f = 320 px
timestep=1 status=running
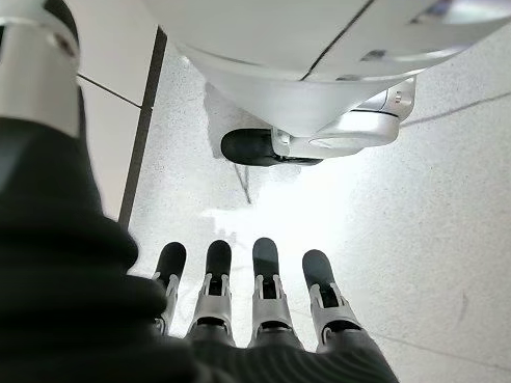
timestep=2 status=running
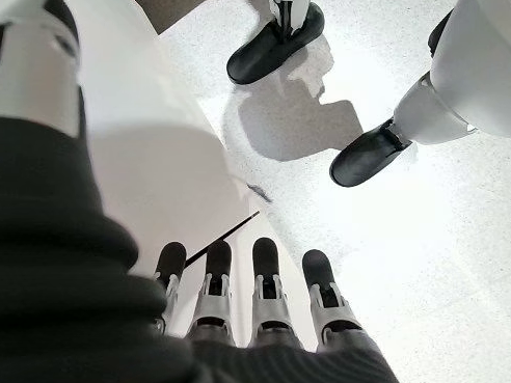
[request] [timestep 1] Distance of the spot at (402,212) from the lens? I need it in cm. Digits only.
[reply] 60.6
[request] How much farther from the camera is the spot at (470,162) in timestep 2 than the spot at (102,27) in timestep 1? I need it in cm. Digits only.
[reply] 18.9
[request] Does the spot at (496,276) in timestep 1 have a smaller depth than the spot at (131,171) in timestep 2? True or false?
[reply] false
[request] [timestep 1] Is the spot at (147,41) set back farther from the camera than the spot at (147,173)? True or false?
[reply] false
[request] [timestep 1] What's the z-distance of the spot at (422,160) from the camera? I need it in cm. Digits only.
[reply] 60.4
